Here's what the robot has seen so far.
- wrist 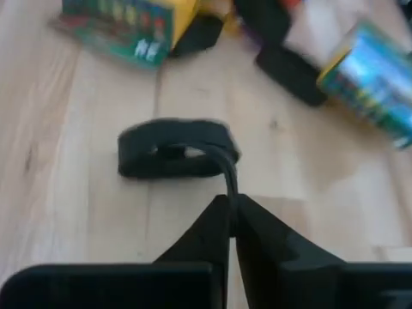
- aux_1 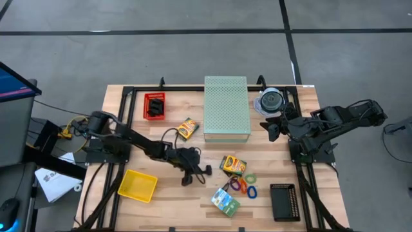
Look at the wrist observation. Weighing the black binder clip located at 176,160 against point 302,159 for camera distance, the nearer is the black binder clip located at 176,160.
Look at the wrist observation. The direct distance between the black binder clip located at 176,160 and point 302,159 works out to 3 inches.
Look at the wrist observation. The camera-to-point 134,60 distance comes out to 6 inches.
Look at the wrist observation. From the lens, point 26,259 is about 4 inches away.
